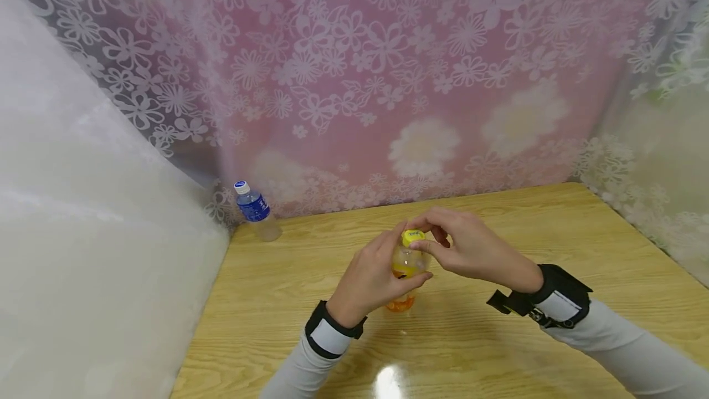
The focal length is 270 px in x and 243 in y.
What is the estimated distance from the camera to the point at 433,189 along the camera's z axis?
2.478 ft

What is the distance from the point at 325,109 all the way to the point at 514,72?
0.38 m

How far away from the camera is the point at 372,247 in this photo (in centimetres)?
39.1

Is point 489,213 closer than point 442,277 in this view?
No

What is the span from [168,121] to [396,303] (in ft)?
1.88

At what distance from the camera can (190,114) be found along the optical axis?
0.53 meters

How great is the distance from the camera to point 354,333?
366mm

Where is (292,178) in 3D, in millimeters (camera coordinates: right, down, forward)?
(-148, -62, 689)

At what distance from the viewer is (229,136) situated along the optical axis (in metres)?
0.57

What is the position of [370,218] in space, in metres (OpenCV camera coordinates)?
(0.060, 0.057, 0.756)

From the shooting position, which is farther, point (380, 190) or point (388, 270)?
point (380, 190)

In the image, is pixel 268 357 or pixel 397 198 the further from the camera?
pixel 397 198

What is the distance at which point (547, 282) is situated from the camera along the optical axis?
29.2cm

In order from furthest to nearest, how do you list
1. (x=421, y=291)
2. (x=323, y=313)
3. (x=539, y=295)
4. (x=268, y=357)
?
(x=421, y=291)
(x=268, y=357)
(x=323, y=313)
(x=539, y=295)

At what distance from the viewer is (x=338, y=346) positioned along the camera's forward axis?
354 mm

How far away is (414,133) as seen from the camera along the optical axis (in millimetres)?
626

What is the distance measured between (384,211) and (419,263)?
1.209 ft

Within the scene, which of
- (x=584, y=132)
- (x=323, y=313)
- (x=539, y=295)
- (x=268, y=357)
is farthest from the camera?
(x=584, y=132)

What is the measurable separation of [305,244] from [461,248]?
48.3cm

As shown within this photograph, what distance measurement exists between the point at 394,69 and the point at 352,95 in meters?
0.09

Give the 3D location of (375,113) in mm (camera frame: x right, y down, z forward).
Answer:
(55, -201, 561)

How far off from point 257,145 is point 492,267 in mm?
526

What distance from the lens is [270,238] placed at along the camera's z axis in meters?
0.76
